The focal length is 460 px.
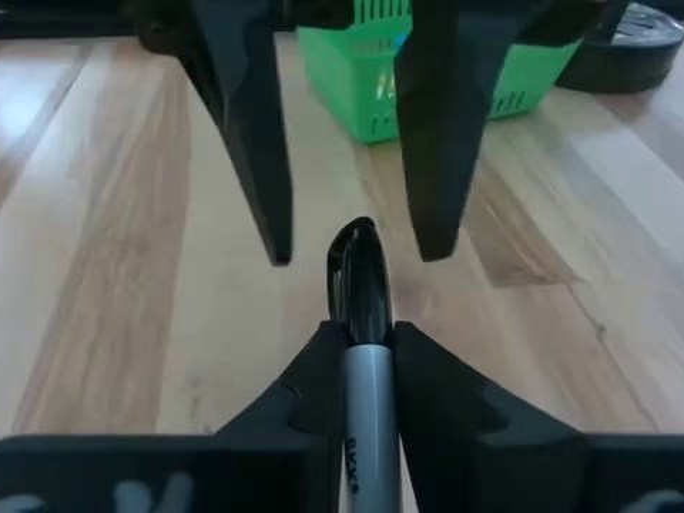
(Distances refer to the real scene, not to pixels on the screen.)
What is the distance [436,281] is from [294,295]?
2.35 inches

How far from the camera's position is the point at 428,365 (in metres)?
0.081

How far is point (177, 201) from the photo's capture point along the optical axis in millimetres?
223

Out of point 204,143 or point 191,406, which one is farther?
point 204,143

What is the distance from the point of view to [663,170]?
0.260m

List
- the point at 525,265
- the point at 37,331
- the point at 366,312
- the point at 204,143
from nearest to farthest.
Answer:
the point at 366,312 → the point at 37,331 → the point at 525,265 → the point at 204,143

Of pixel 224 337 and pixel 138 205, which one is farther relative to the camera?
pixel 138 205

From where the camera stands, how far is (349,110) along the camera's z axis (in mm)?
250

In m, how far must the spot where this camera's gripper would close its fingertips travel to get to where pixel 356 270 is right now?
0.016

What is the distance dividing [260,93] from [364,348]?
59mm

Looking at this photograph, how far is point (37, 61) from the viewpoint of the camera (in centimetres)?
32.5

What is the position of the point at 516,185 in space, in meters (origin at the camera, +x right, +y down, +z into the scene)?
(0.091, -0.037, 0.245)

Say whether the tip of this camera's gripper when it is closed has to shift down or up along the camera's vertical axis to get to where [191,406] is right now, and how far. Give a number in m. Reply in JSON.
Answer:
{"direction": "down", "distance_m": 0.031}

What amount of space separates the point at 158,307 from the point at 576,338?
0.530 feet

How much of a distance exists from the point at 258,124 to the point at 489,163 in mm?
188

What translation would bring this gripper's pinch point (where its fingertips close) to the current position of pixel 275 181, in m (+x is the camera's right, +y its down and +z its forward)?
(-0.020, -0.035, -0.009)

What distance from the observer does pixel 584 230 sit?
0.223 meters

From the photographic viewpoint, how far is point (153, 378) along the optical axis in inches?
6.19

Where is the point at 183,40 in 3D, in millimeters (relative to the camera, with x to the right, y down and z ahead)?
(-42, -57, 121)

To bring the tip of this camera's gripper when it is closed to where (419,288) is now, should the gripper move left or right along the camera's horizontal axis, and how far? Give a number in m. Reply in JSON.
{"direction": "right", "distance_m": 0.026}

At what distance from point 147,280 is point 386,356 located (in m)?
0.129

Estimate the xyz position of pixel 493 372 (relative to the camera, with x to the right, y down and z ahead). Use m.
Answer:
(0.054, 0.041, 0.167)

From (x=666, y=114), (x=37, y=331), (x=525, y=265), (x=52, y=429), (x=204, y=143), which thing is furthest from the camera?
(x=666, y=114)

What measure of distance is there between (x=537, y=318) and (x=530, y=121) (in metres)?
0.157

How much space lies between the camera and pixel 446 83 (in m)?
0.110

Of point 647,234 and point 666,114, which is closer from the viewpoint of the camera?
point 647,234

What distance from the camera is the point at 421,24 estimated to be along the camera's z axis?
0.420 ft
